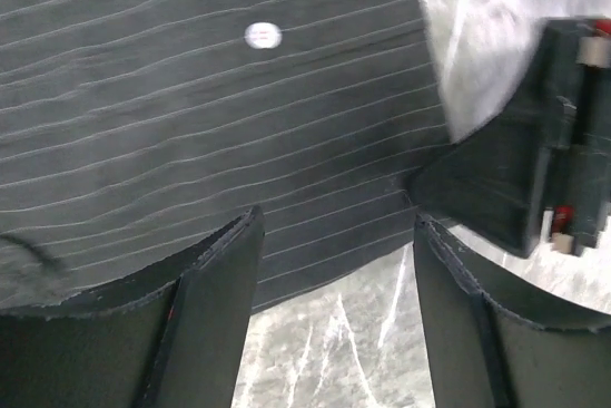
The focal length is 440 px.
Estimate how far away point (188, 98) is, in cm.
22.2
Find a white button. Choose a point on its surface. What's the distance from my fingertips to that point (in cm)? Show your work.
Where the fingertips would meet: pixel (337, 222), depth ≈ 14.9 cm
White button: pixel (260, 34), depth ≈ 23.0 cm
Forward = object depth - fingertip depth = 23.0 - 14.9 = 8.1 cm
Right of the fingertips ≈ -4.4 cm
Down from the fingertips ≈ -9.0 cm
Straight-line distance = √(forward² + right² + down²) = √(8.1² + (-4.4)² + (-9.0)²) = 12.9 cm
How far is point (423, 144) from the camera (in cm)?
26.9
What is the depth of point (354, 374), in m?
0.287
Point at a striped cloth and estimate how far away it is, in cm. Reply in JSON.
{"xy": [149, 125], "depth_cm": 21.9}
